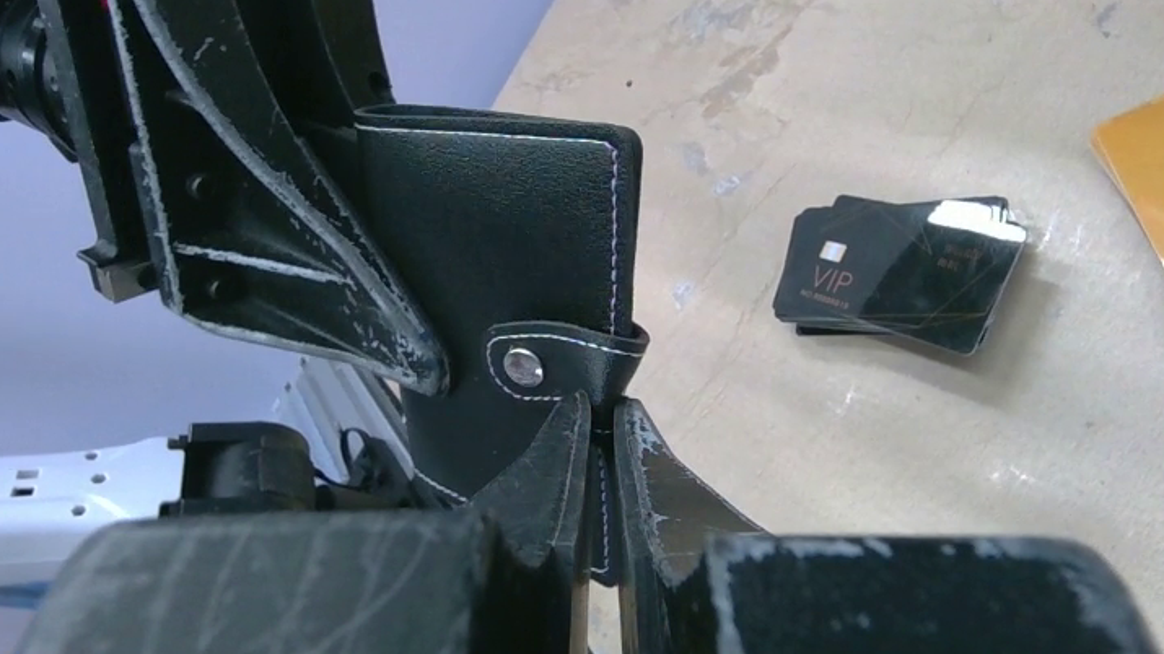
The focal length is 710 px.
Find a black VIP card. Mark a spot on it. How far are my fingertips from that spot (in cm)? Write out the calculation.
Where the fingertips would meet: at (606, 421), depth ≈ 14.8 cm
Black VIP card: at (897, 269), depth ≈ 29.2 cm
Forward = object depth - fingertip depth = 29.2 - 14.8 = 14.4 cm
Right of the fingertips ≈ 11.9 cm
Down from the fingertips ≈ -3.7 cm
Total distance = sqrt(forward^2 + right^2 + down^2) = sqrt(14.4^2 + 11.9^2 + (-3.7)^2) = 19.0 cm
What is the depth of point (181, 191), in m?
0.175
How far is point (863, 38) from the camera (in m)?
0.387
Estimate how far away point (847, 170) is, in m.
0.360
